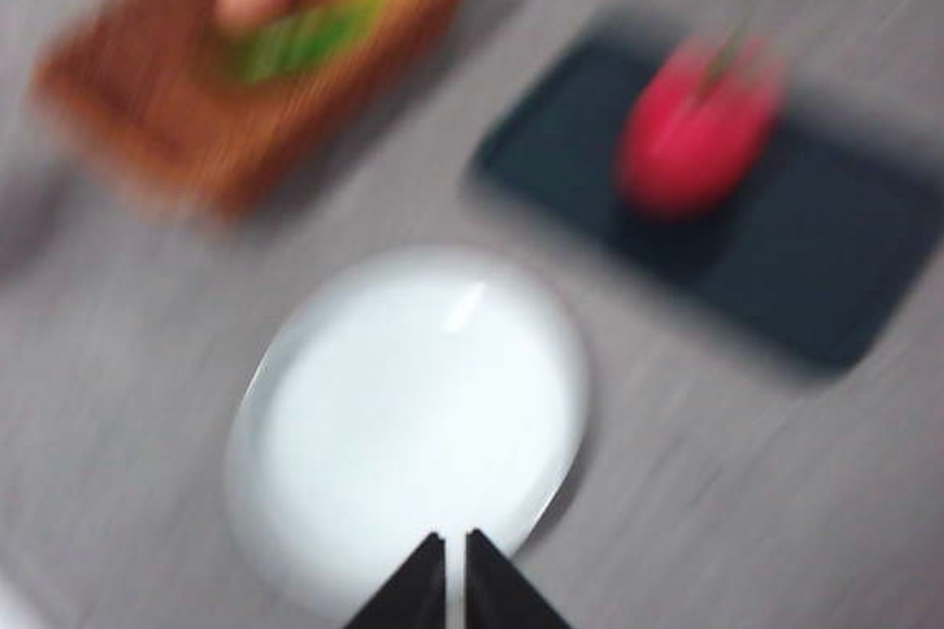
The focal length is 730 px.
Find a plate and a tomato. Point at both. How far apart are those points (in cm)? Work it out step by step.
Plate: at (405, 417), depth ~ 41.5 cm
Tomato: at (698, 131), depth ~ 39.7 cm
Gap across the image ~ 22.3 cm
Depth gap = 41.5 - 39.7 = 1.8 cm
Distance = sqrt(gap across the image**2 + depth gap**2) = sqrt(22.3**2 + 1.8**2) = 22.4 cm
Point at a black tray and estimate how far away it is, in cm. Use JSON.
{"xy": [816, 251], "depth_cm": 43.1}
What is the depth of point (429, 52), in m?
0.56
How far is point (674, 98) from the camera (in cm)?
40.5
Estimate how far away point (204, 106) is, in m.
0.55
